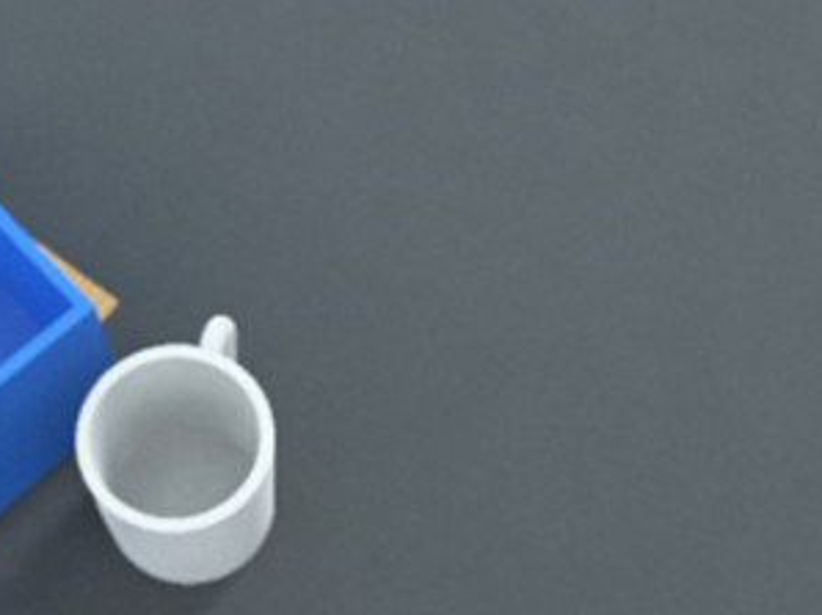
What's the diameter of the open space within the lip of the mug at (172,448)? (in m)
0.074m.
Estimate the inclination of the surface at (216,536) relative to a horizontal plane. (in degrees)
90 deg.
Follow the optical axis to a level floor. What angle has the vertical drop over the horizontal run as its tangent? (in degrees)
65 deg.
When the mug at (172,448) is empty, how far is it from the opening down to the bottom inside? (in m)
0.092m.
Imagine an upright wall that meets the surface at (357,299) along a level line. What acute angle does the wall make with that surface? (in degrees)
90 deg.
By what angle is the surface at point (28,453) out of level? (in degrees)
90 deg.
